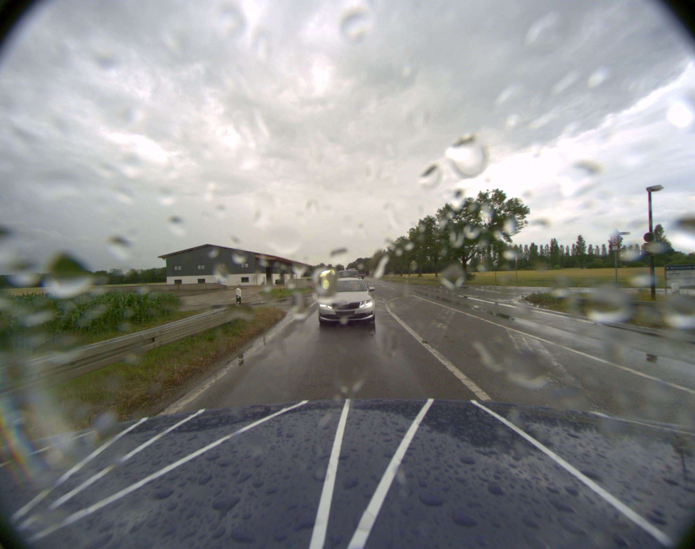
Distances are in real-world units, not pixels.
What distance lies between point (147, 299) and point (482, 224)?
4108 cm

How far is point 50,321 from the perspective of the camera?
27.0 feet

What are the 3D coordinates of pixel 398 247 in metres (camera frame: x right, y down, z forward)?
(13.59, -8.19, 66.98)

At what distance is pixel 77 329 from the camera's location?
30.1 ft

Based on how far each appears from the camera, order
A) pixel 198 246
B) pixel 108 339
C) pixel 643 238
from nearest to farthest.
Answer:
pixel 108 339
pixel 643 238
pixel 198 246

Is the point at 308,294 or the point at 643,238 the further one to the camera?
the point at 308,294

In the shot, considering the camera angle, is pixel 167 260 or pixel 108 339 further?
pixel 167 260

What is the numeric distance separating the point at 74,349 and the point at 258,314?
5.81m

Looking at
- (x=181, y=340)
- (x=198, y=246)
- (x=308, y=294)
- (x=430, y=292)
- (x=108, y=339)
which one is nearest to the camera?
(x=181, y=340)

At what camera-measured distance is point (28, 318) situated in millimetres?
8158

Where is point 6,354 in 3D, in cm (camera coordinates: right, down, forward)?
(-1174, 265, 838)

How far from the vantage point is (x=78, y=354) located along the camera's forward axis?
7652 mm

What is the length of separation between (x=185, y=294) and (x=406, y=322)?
38447 mm

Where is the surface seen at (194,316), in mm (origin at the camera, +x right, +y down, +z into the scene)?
(-8488, 2173, 13416)

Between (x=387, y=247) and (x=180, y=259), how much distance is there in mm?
52000

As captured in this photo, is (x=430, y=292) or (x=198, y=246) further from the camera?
(x=198, y=246)

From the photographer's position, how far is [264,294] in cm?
3005

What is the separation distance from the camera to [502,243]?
97.6 ft

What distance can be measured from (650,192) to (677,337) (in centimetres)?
781

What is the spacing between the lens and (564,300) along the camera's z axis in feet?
35.0

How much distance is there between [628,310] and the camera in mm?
7689

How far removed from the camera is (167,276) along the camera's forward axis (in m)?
59.9

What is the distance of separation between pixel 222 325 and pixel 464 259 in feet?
120
